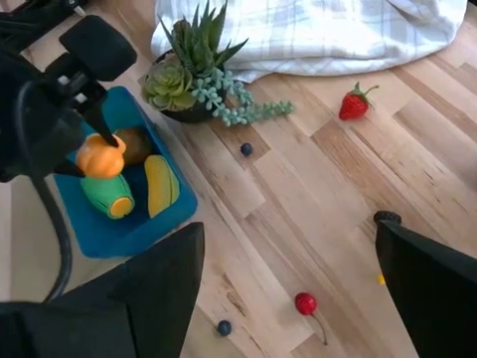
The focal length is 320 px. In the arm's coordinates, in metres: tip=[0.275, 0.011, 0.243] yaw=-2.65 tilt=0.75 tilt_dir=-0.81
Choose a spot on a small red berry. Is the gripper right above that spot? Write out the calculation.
Small red berry: at (305, 302)
Spot straight below the gripper: (333, 280)
Offset right in the picture ~ -0.029 m
Offset up in the picture ~ -0.022 m
Picture right, in the arm's axes = (cos(yaw), sin(yaw)) = (cos(-2.65), sin(-2.65)) = (-0.882, -0.472)
Picture up, in the arm's axes = (-sin(yaw), cos(yaw)) = (0.472, -0.882)
Move = offset right * picture right + offset up * picture up = -0.029 * (-0.882, -0.472) + (-0.022) * (0.472, -0.882) = (0.015, 0.033) m
Target = tip + move = (0.275, 0.011) + (0.015, 0.033) = (0.290, 0.044) m
Length of the move = sqrt(0.015**2 + 0.033**2) = 0.036 m
Lined up (within 0.02 m)? 0.036 >= 0.02, so no
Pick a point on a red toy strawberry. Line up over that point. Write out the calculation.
Red toy strawberry: at (356, 102)
Spot straight below the gripper: (333, 280)
Offset right in the picture ~ 0.041 m
Offset up in the picture ~ 0.195 m
Picture right, in the arm's axes = (cos(yaw), sin(yaw)) = (cos(-2.65), sin(-2.65)) = (-0.882, -0.472)
Picture up, in the arm's axes = (-sin(yaw), cos(yaw)) = (0.472, -0.882)
Move = offset right * picture right + offset up * picture up = 0.041 * (-0.882, -0.472) + 0.195 * (0.472, -0.882) = (0.056, -0.191) m
Target = tip + move = (0.275, 0.011) + (0.056, -0.191) = (0.331, -0.180) m
Length of the move = sqrt(0.056**2 + (-0.191)**2) = 0.199 m
Already lined up (within 0.02 m)? 0.199 >= 0.02, so no
